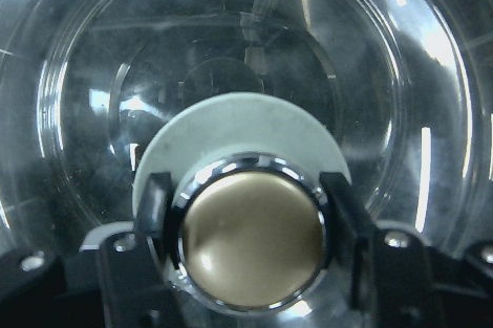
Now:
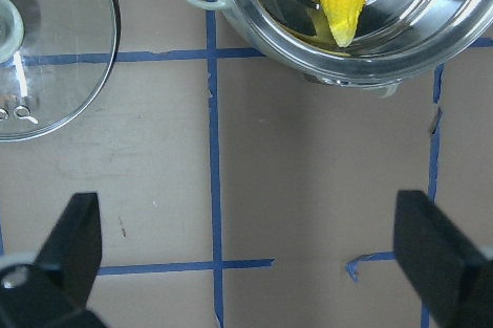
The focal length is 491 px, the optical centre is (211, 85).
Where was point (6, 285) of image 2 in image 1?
on the gripper
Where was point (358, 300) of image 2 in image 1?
out of view
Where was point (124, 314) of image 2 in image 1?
out of view
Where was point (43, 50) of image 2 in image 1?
out of view
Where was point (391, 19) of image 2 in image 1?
hidden
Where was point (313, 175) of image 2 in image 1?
out of view
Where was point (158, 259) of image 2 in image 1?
out of view
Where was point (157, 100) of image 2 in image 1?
out of view
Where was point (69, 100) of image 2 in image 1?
out of view
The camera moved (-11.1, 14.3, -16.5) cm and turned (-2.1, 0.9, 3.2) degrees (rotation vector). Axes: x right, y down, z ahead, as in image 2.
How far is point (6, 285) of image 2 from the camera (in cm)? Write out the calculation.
Same point in image 1: it moves with the camera, so can't triangulate
Depth ≈ 9.5 cm
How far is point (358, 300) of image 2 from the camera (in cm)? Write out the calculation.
Same point in image 1: out of view, so can't triangulate
Depth ≈ 56.1 cm
